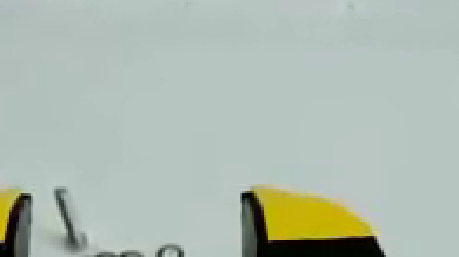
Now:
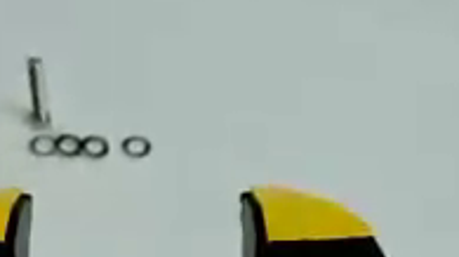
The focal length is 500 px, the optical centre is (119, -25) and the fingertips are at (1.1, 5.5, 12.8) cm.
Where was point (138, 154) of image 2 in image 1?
out of view
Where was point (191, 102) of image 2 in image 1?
[217, 195]
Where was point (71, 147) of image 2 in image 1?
out of view
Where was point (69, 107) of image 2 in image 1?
[102, 227]
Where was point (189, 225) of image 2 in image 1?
out of view
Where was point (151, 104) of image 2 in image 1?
[180, 208]
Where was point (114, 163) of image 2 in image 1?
out of view
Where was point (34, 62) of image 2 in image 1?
[60, 192]
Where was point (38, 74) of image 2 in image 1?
[67, 202]
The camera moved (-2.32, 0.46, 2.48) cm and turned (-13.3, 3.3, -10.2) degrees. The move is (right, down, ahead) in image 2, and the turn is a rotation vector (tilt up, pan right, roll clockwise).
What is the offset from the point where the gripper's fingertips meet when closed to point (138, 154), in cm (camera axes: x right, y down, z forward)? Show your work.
Match in image 1: out of view, so can't triangulate
Estimated depth ≈ 31.2 cm
Right of the camera ≈ 1.3 cm
Down from the camera ≈ 11.8 cm
Offset = (right, down, depth) - fingertips = (1.3, 11.8, 31.2) - (1.1, 5.5, 12.8) = (0.2, 6.3, 18.4) cm
Is that point where the fingertips would close? no
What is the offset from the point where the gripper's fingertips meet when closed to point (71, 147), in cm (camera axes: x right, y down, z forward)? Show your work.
Match in image 1: out of view, so can't triangulate
Estimated depth ≈ 31.5 cm
Right of the camera ≈ -3.1 cm
Down from the camera ≈ 11.4 cm
Offset = (right, down, depth) - fingertips = (-3.1, 11.4, 31.5) - (1.1, 5.5, 12.8) = (-4.2, 5.9, 18.7) cm
Is that point where the fingertips would close? no
